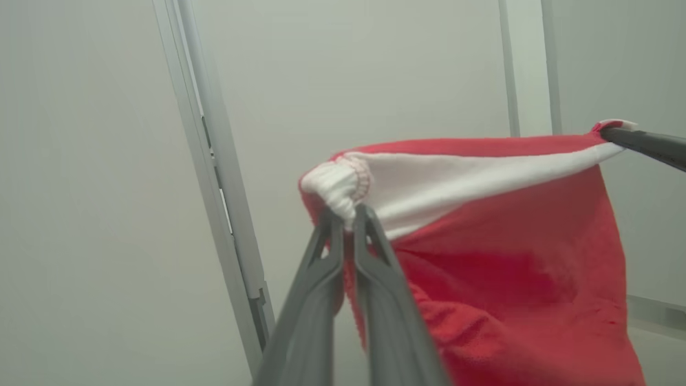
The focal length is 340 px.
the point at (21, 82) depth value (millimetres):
408
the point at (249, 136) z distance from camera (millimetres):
604
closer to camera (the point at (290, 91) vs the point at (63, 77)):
point at (63, 77)
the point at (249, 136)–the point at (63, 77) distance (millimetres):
269
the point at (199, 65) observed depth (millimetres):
540
